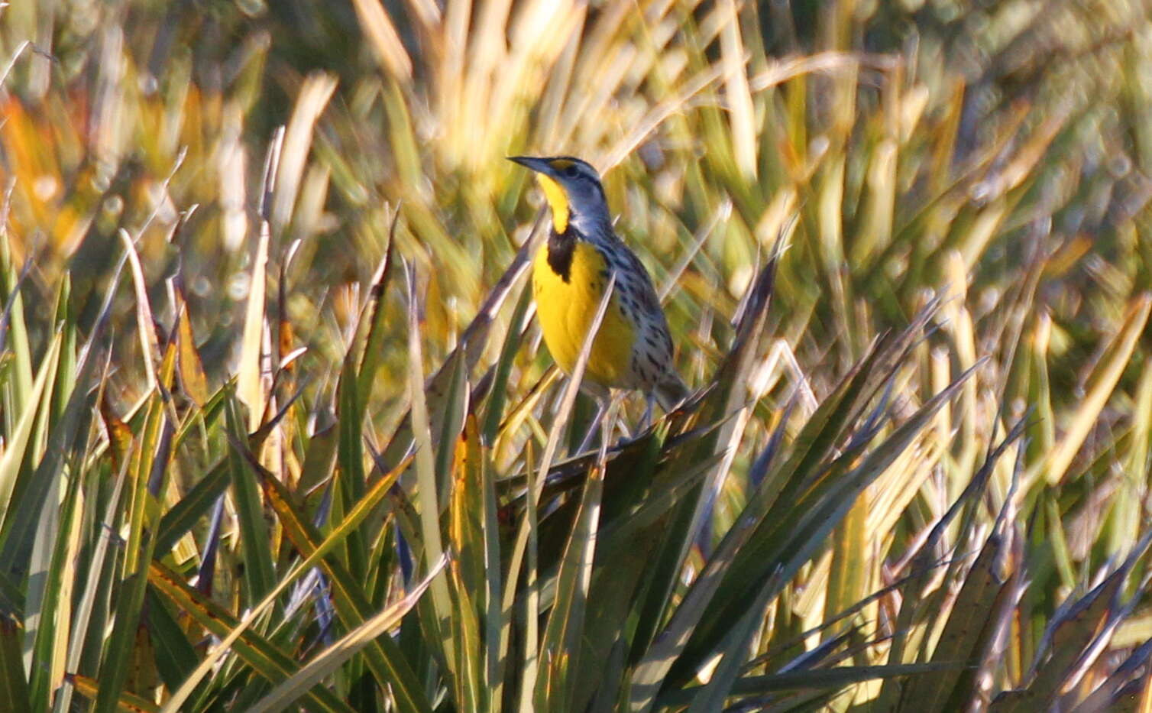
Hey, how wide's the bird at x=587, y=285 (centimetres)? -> roughly 8.5 centimetres
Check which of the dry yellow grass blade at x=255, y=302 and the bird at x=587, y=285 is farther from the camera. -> the bird
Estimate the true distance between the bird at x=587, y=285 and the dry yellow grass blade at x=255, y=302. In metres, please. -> roughly 0.454 metres
